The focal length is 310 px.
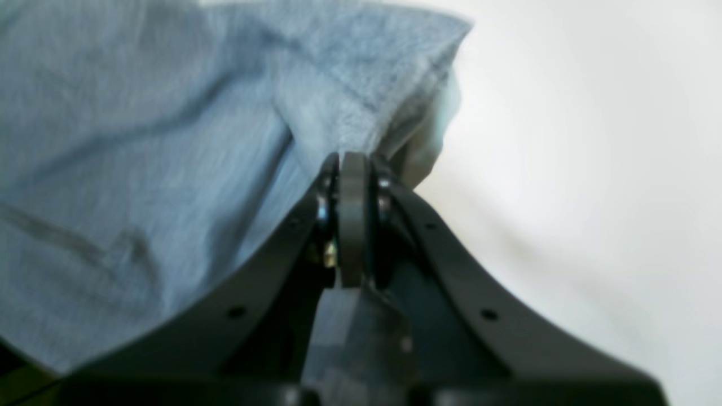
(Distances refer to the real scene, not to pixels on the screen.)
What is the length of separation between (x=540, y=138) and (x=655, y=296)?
11.2cm

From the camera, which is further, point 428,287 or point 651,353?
point 651,353

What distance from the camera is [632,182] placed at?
0.177m

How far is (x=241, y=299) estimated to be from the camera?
60 millimetres

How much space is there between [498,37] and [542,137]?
6.7 centimetres

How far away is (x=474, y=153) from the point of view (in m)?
0.195

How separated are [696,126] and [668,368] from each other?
140mm

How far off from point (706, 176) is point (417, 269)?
0.204 meters

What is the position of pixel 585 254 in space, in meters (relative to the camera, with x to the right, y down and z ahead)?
(0.133, 0.030, 0.183)

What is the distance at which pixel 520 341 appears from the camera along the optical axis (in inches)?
2.01

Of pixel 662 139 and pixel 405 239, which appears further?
pixel 662 139

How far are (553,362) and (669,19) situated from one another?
0.231 meters

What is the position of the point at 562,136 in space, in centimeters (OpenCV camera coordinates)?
(12.0, -4.0, 18.4)

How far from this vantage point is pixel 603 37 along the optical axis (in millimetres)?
179

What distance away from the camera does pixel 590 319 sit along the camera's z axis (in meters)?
0.184

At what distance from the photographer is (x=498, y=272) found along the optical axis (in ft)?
0.637

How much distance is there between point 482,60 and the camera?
192mm

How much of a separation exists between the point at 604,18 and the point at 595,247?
13.4 cm

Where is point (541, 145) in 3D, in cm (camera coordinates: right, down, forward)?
(10.8, -3.5, 18.7)

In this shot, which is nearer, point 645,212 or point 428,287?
point 428,287

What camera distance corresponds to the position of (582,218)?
0.601 ft
